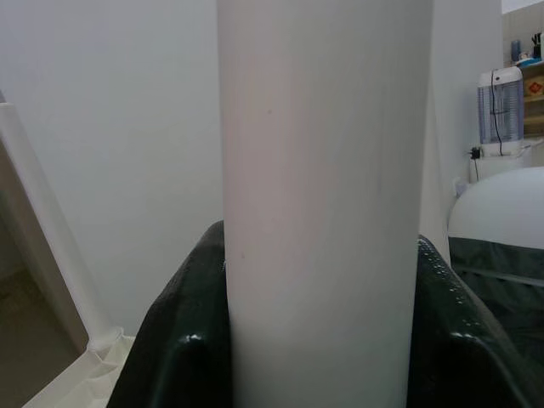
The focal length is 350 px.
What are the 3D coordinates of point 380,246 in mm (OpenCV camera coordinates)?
(17, 7, 56)

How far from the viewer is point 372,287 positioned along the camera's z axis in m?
0.056

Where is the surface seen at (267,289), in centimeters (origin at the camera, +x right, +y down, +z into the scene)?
(-0.2, 1.4, 5.7)

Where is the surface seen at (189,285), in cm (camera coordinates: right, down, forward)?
(-1.5, 1.4, 5.9)

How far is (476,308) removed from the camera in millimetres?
57

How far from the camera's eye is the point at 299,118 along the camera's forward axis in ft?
0.177

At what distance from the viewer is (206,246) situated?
0.226 ft

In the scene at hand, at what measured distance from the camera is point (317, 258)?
5.4cm

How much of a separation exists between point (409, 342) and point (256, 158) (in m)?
0.041

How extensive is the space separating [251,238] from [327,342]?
2.1 cm

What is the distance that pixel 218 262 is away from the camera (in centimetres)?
6.5

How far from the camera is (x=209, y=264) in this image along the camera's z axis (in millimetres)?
64

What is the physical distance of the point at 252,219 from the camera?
5.6 cm

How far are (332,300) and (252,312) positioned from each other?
14mm

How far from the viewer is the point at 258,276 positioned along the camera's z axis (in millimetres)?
57

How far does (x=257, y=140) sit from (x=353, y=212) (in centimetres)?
1.9

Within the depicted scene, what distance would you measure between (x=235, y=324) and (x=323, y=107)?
0.039 m
